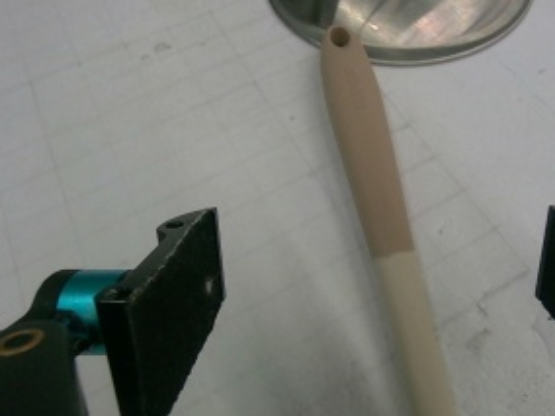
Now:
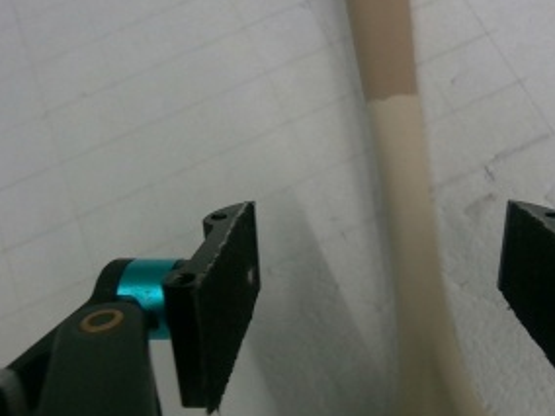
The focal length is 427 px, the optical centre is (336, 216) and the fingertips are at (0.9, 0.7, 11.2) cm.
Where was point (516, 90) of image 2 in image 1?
[493, 236]
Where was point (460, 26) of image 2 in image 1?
[440, 185]
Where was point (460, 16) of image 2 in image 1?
[439, 177]
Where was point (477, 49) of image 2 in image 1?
[457, 204]
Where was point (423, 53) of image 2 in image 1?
[413, 210]
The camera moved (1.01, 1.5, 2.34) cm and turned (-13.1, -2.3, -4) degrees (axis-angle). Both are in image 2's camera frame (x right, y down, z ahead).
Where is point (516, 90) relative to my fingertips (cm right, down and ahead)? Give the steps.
Same point in image 1: (493, 236)
Lens distortion: small
With the camera's turn undone = (493, 236) rotated by (13.1, 2.3, 4) degrees = (517, 149)
Shift in y = 149 - 90 = 59 px
Pixels from centre = 149 - 216 = -67 px
Depth = (focal length × move down - pixels from centre × move ahead) / shift = (427 × 1.5 - (-67) × 2.34) / 59 = (640.5 - (-156.78)) / 59 = 797.28 / 59 = 13.5 cm
Right of the camera = (x - centre x) × depth / focal length = (516 - 336) × 13.5 / 427 = 5.7 cm
Down from the camera = (y - centre y) × depth / focal length = (90 - 216) × 13.5 / 427 = -4.0 cm
From the fingertips = (right, down, depth) - fingertips = (5.7, -4.0, 13.5) - (0.9, 0.7, 11.2) = (4.8, -4.7, 2.3) cm
Between the fingers? no
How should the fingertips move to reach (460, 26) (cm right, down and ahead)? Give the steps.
Same point in image 1: (440, 185)
Lens distortion: small
With the camera's turn undone = (440, 185) rotated by (13.1, 2.3, 4) degrees = (469, 91)
Shift in y = 91 - 26 = 65 px
Pixels from centre = 91 - 216 = -125 px
Depth = (focal length × move down - pixels from centre × move ahead) / shift = (427 × 1.5 - (-125) × 2.34) / 65 = (640.5 - (-292.5)) / 65 = 933 / 65 = 14.4 cm
Right of the camera = (x - centre x) × depth / focal length = (460 - 336) × 14.4 / 427 = 4.2 cm
Down from the camera = (y - centre y) × depth / focal length = (26 - 216) × 14.4 / 427 = -6.4 cm
From the fingertips = (right, down, depth) - fingertips = (4.2, -6.4, 14.4) - (0.9, 0.7, 11.2) = (3.3, -7.1, 3.2) cm
Between the fingers? no
